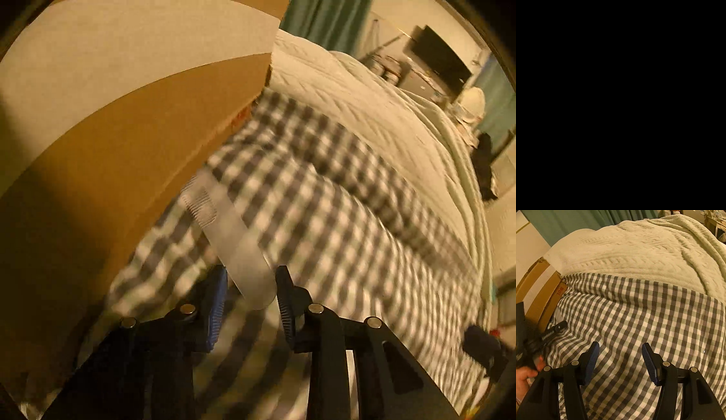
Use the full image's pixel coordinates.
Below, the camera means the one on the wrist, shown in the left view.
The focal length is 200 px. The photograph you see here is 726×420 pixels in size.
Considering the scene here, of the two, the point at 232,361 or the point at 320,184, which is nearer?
the point at 232,361

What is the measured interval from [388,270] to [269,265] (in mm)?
116

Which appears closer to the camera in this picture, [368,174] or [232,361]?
[232,361]

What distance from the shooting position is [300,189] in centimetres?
16.0

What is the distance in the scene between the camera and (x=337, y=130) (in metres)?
0.181

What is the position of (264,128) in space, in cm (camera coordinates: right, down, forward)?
(1.2, -9.4, 18.7)

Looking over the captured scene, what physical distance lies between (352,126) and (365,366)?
222mm

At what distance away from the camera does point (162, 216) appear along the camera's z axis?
0.117 metres

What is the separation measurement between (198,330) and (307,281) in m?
0.080

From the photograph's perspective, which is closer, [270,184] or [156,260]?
[156,260]

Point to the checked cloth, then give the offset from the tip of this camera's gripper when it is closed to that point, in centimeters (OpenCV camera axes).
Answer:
(339, 193), offset (8.0, -5.8, 3.7)

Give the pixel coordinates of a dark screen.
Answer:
(439, 58)

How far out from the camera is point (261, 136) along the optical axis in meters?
0.180

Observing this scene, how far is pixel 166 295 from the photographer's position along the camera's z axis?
94mm

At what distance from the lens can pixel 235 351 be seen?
3.28 inches

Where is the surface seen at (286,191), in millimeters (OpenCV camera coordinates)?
(27, -22, 155)

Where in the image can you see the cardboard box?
[128, 136]

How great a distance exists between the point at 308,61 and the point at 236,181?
0.341 metres

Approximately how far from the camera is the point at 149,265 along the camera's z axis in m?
0.100

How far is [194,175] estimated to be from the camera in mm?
138
